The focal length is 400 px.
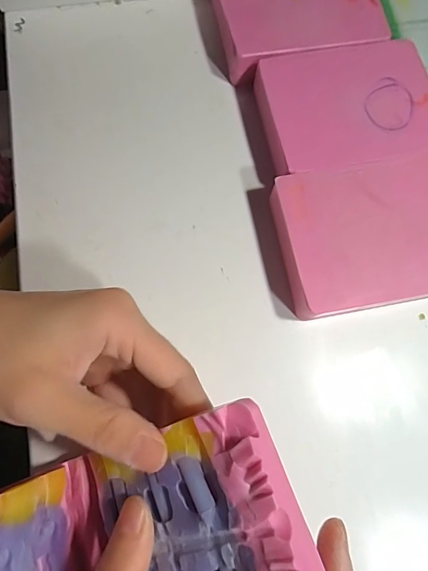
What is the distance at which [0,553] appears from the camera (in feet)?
0.489

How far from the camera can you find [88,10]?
0.276m

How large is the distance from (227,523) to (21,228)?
18.8 cm

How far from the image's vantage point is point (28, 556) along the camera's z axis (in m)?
0.155

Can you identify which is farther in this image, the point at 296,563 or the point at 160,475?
the point at 160,475

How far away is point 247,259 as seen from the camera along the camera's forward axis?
0.234m

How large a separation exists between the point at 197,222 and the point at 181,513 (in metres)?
0.151

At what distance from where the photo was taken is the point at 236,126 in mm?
256

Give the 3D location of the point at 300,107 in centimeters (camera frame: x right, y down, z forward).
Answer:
(5.0, -10.4, 23.1)

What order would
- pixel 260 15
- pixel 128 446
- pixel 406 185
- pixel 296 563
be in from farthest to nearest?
pixel 260 15 → pixel 406 185 → pixel 128 446 → pixel 296 563

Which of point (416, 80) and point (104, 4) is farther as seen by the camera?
point (104, 4)

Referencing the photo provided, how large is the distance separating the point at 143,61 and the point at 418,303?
0.760 ft

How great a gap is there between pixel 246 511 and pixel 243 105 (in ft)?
0.763

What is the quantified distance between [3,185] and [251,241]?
216mm

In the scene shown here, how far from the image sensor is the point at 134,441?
0.149 m

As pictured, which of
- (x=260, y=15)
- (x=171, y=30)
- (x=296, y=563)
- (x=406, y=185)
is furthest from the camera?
(x=171, y=30)

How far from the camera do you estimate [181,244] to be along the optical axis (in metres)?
0.236

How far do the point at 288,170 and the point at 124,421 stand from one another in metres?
0.156

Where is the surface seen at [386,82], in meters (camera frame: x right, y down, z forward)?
(0.103, -0.122, 0.239)

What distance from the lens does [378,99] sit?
236 mm

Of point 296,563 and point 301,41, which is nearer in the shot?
point 296,563

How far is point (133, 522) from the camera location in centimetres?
15.4

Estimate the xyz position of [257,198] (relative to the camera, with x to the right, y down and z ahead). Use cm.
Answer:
(2.7, -5.4, 24.6)
